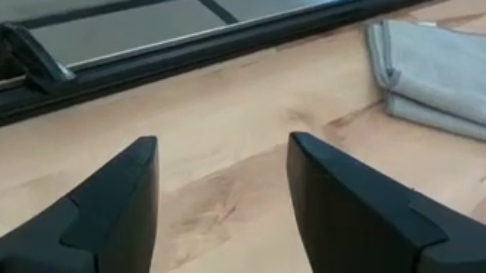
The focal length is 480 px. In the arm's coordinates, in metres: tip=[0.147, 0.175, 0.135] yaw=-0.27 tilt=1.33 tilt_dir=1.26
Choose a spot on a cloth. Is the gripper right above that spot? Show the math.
Cloth: pixel (463, 82)
Going straight down, the gripper lands: below the picture
Error right in the picture: about 0.248 m
Error up in the picture: about 0.241 m
Picture right, in the arm's axes = (cos(yaw), sin(yaw)) = (cos(-0.27), sin(-0.27)) = (0.964, -0.267)
Picture up, in the arm's axes = (-sin(yaw), cos(yaw)) = (0.267, 0.964)
Move = error right * picture right + error up * picture up = 0.248 * (0.964, -0.267) + 0.241 * (0.267, 0.964) = (0.303, 0.166) m
Target = tip + move = (0.147, 0.175) + (0.303, 0.166) = (0.450, 0.341) m
Distance to move = sqrt(0.303^2 + 0.166^2) = 0.345 m
Lined up (within 0.02 m)? 0.345 >= 0.02, so no
